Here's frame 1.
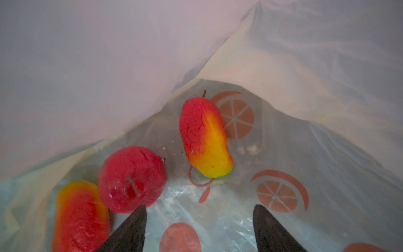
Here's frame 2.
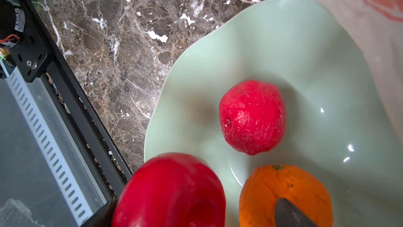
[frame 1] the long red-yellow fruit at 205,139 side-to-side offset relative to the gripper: right 4 mm
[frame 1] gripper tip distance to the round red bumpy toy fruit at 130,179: 77 mm
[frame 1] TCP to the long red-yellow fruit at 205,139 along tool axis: 55 mm
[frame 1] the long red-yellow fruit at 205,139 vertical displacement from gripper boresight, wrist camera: up 18 mm
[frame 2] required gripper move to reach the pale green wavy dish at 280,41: right 62 mm; up 79 mm; forward 71 mm
